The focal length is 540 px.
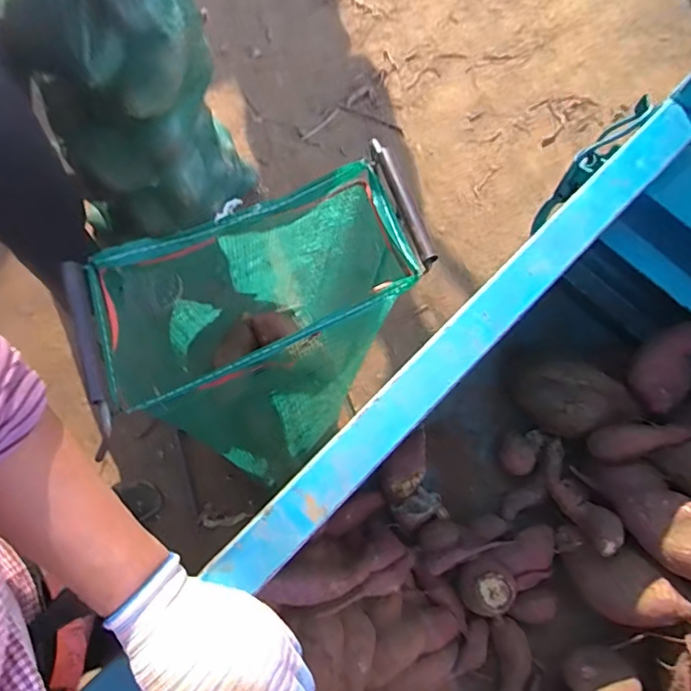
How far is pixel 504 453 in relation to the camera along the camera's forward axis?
0.664m

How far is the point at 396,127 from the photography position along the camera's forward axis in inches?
60.85

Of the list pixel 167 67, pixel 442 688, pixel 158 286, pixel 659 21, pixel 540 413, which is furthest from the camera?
pixel 659 21

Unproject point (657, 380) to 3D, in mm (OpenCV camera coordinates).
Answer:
(350, 46, 635)

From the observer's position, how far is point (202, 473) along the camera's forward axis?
1.147 metres

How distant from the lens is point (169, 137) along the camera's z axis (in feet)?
3.431

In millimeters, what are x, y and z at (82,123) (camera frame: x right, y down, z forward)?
(-486, -396, 1009)

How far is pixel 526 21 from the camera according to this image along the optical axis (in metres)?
1.712

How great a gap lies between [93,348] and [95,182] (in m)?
0.701

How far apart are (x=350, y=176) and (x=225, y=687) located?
0.582 meters

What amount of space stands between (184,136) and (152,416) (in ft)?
1.956

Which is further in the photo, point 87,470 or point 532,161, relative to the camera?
point 532,161

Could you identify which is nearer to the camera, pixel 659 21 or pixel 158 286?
pixel 158 286

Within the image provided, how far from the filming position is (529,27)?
1700 mm

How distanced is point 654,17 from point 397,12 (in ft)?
2.506

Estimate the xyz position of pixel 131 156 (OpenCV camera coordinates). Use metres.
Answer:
(-0.420, -0.356, 1.068)

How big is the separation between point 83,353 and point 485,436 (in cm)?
48.9

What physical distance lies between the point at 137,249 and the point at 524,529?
55.3 centimetres

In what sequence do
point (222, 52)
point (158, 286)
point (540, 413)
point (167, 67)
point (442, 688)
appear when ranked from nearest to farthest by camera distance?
1. point (442, 688)
2. point (540, 413)
3. point (167, 67)
4. point (158, 286)
5. point (222, 52)

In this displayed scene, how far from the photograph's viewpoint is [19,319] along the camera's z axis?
1.260m

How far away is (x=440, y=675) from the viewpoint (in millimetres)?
573

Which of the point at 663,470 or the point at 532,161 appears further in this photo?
the point at 532,161

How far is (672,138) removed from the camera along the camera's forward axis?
0.498 m
